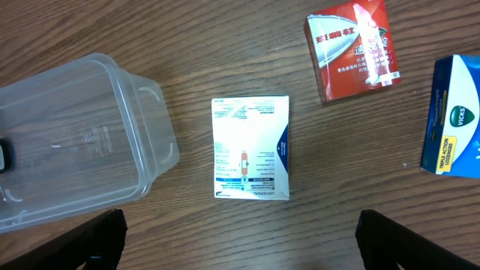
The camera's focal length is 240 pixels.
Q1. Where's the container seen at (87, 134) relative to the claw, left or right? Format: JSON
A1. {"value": "left"}

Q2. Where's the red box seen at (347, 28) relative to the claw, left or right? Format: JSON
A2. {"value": "right"}

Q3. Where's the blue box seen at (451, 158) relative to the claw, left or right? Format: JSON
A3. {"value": "right"}

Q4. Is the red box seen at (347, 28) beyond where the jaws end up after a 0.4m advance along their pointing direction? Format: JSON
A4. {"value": false}

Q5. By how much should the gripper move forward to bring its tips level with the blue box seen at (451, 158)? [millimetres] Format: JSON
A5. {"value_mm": 128}

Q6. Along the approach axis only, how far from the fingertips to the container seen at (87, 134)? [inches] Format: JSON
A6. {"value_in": 8.9}

